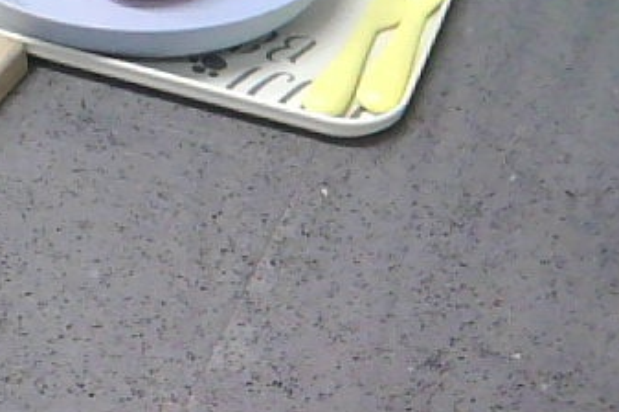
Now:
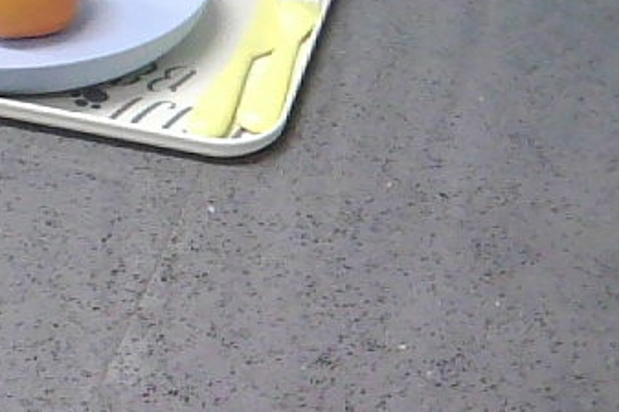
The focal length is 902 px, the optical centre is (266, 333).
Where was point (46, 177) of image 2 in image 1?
[160, 146]
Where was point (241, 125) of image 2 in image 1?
[360, 104]
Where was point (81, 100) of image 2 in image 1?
[199, 66]
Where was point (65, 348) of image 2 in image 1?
[171, 327]
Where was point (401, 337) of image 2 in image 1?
[516, 345]
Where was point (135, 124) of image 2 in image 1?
[251, 95]
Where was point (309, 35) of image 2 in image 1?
[437, 10]
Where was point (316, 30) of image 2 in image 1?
[445, 4]
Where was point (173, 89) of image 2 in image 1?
[293, 60]
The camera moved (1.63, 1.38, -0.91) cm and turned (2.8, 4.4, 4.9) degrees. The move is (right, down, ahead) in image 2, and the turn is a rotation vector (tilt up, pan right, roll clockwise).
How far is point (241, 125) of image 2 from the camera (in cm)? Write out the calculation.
Match in image 1: (360, 104)
Lens distortion: small
With the camera's turn undone = (360, 104) rotated by (-2.8, -4.4, -4.9) degrees = (272, 147)
Disparity in x = 272 - 241 = 31 px
Pixels from centre = 272 - 266 = 6 px
Depth = (focal length × move right - pixels from centre × move ahead) / disparity = (902 × 1.63 - 6 × (-0.91)) / 31 = (1470.26 - (-5.46)) / 31 = 1475.72 / 31 = 47.6 cm
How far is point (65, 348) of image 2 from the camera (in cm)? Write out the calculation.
Match in image 1: (171, 327)
Lens distortion: small
With the camera's turn undone = (171, 327) rotated by (-2.8, -4.4, -4.9) degrees = (102, 382)
Disparity in x = 102 - 65 = 37 px
Pixels from centre = 102 - 266 = -164 px
Depth = (focal length × move right - pixels from centre × move ahead) / disparity = (902 × 1.63 - (-164) × (-0.91)) / 37 = (1470.26 - 149.24) / 37 = 1321.02 / 37 = 35.7 cm
